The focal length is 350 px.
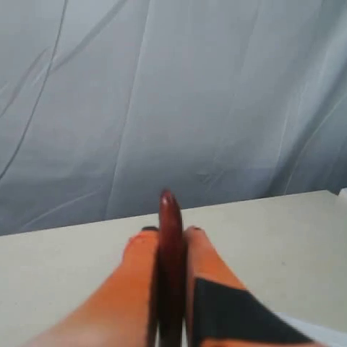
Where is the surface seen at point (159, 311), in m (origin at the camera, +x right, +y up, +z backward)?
(-0.003, -0.027, -0.071)

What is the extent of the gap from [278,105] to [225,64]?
0.21 metres

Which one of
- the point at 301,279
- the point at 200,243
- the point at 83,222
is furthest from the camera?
the point at 83,222

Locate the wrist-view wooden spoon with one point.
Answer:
(170, 282)

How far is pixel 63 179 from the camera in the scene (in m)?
0.61

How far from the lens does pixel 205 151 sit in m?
0.76

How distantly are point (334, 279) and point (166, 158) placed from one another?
357 millimetres

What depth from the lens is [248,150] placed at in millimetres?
840

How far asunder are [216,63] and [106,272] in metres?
0.43

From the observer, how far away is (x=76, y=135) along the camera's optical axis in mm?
585

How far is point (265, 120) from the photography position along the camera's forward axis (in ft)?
2.70

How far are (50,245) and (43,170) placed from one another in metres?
0.16

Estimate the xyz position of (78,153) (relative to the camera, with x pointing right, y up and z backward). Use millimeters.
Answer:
(-161, 35, -601)

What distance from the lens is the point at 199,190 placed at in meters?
0.81

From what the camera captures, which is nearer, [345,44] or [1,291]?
[1,291]

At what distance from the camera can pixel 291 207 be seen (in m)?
0.78

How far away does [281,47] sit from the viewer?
0.75 m

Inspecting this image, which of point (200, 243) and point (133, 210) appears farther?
point (133, 210)
